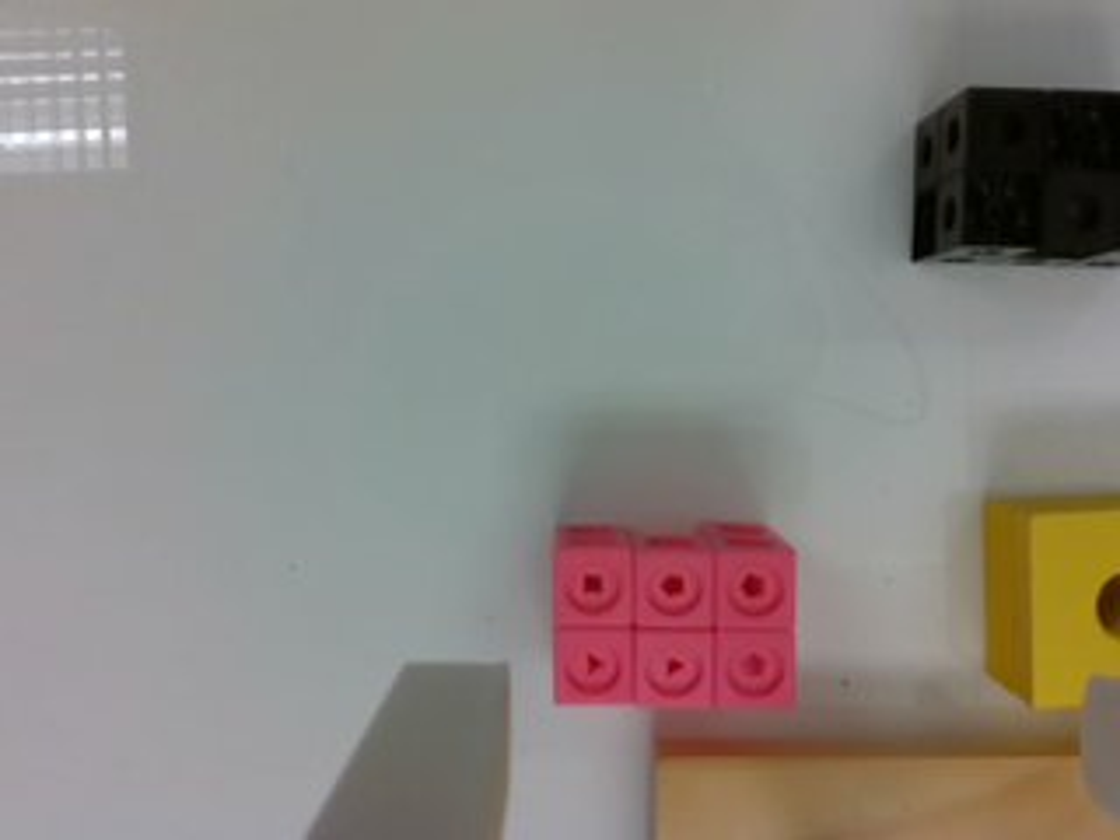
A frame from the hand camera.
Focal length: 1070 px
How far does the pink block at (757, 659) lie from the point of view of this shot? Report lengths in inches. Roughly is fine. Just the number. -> 10
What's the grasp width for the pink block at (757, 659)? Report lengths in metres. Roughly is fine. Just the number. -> 0.02
